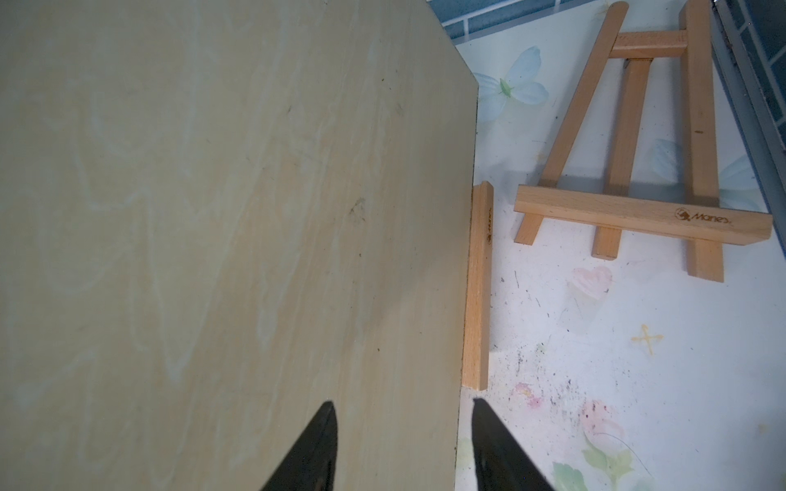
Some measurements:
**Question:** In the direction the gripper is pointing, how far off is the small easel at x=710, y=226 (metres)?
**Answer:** about 0.160 m

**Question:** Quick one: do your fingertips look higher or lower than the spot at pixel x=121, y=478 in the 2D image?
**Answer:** higher

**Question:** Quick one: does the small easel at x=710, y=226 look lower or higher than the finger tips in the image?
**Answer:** higher

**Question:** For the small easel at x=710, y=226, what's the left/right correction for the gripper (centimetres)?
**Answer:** right 26.6 cm

